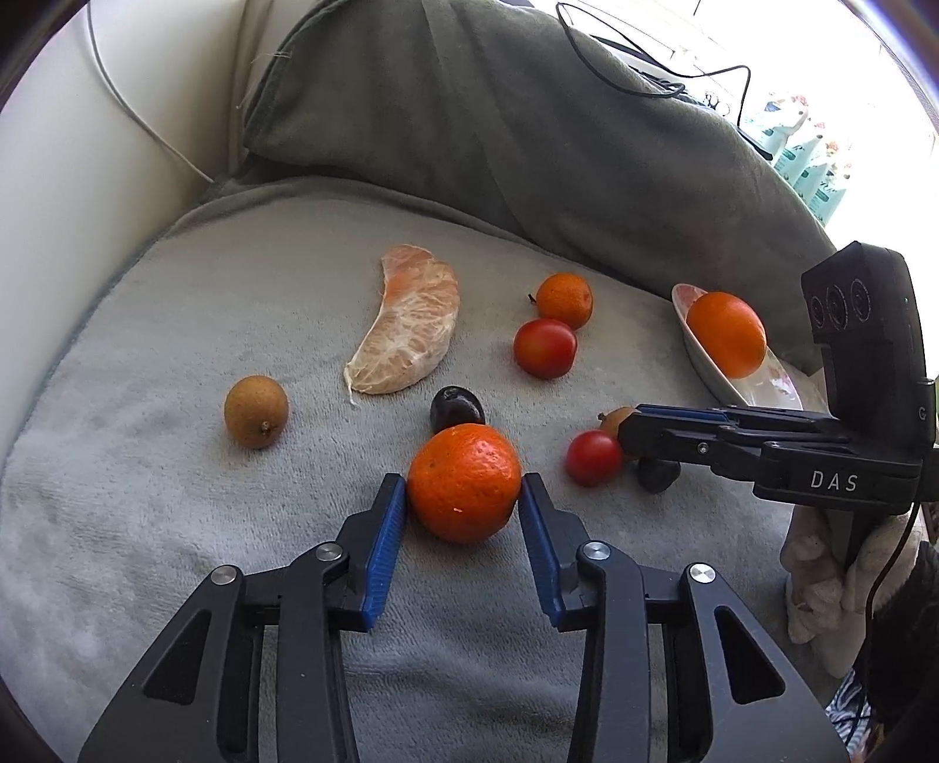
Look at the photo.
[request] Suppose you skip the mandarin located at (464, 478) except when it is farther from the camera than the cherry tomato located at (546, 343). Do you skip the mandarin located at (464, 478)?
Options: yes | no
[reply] yes
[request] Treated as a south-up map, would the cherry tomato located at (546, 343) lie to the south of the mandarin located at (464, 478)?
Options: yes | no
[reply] yes
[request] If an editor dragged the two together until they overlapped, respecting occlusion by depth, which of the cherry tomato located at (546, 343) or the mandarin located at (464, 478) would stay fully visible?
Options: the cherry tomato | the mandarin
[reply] the mandarin
